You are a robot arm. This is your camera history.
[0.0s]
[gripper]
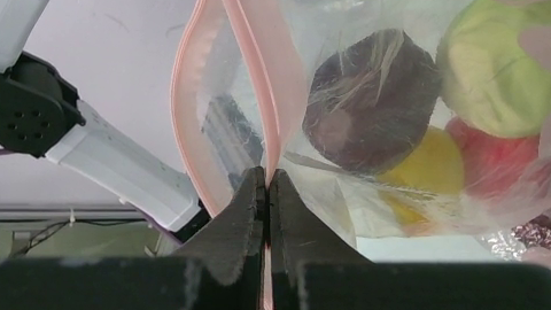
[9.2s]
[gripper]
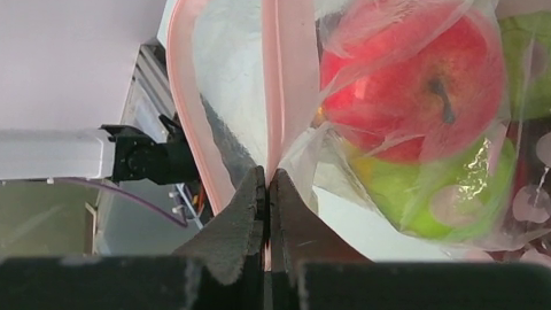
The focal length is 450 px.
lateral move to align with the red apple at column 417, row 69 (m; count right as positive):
0.069
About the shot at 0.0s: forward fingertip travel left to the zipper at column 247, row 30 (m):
0.034
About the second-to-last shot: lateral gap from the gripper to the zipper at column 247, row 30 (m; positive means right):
-0.007
